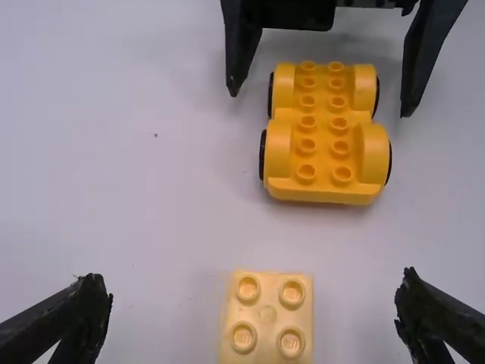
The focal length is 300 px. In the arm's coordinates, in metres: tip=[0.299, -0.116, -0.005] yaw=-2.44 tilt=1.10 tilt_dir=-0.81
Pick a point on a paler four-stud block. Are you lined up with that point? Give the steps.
Paler four-stud block: pixel (267, 322)
Spot straight below the gripper: (255, 303)
Gap right in the image ≈ 0.003 m
Gap up in the image ≈ -0.007 m
Image right, in the arm's axes = (cos(yaw), sin(yaw)) = (cos(-2.44), sin(-2.44)) = (-0.764, -0.645)
Image up, in the arm's axes = (-sin(yaw), cos(yaw)) = (0.645, -0.764)
Move = gap right * image right + gap up * image up = 0.003 * (-0.764, -0.645) + (-0.007) * (0.645, -0.764) = (-0.007, 0.003) m
Target = tip + move = (0.299, -0.116) + (-0.007, 0.003) = (0.292, -0.113) m
Length of the move = sqrt((-0.007)^2 + 0.003^2) = 0.008 m
Lined up (within 0.02 m)? 0.008 < 0.02, so yes
